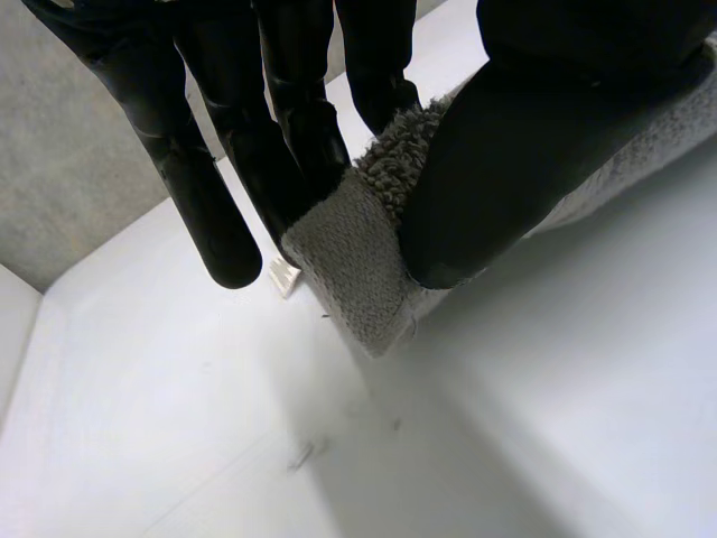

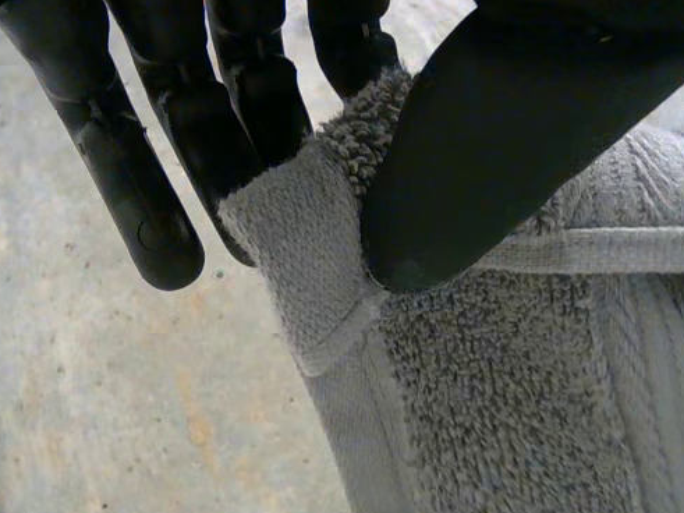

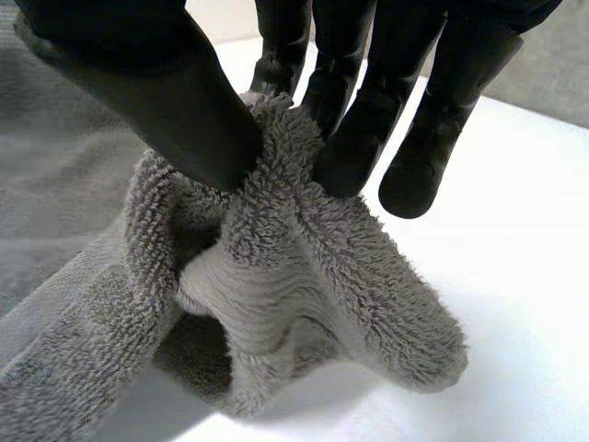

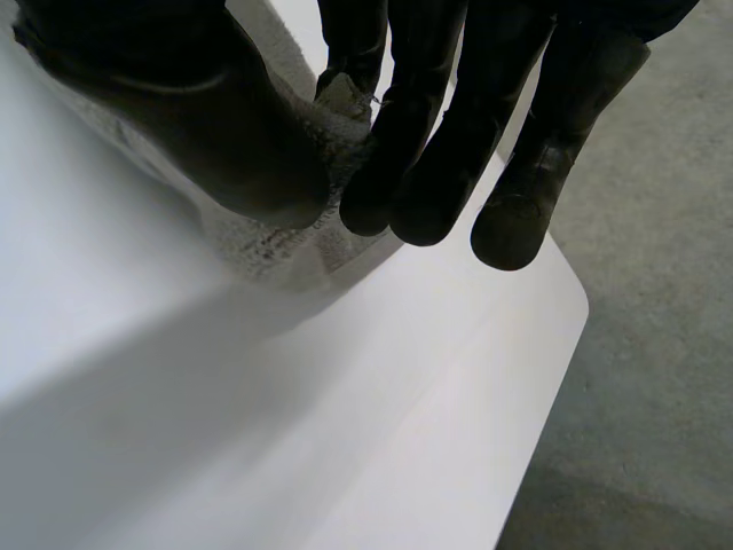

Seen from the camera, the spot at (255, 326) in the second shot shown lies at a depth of 57.0 centimetres.
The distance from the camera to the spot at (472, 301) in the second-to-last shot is 31.4 centimetres.
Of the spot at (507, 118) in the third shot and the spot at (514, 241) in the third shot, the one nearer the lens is the spot at (514, 241) in the third shot.
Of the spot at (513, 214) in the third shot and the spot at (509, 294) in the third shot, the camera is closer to the spot at (509, 294) in the third shot.
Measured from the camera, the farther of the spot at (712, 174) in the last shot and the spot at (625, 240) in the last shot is the spot at (625, 240) in the last shot.
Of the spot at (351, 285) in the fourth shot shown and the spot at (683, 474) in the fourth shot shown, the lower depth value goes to the spot at (351, 285) in the fourth shot shown.
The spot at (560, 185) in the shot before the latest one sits 42.1 centimetres from the camera.
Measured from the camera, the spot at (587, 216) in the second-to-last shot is 38.7 centimetres away.
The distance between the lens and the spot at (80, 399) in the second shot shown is 54.9 centimetres.
